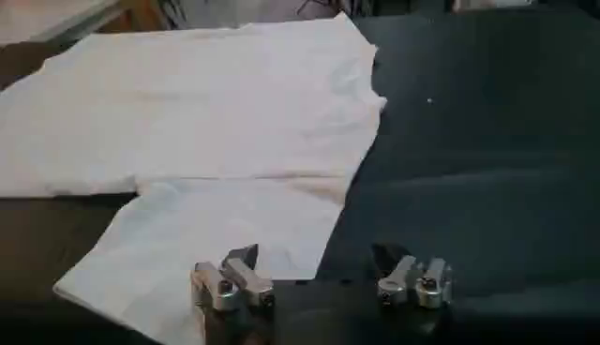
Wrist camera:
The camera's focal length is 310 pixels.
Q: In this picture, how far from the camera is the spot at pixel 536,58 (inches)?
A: Approximately 16.7in.
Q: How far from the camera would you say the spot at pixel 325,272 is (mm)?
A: About 228mm.
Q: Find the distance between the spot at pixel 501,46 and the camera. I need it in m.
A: Roughly 0.460m from the viewpoint.
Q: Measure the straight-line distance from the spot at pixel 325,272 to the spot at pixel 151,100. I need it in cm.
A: Approximately 37.0cm.
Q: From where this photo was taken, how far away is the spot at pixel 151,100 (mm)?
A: About 444mm.
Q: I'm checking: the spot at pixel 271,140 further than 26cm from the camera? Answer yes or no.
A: yes
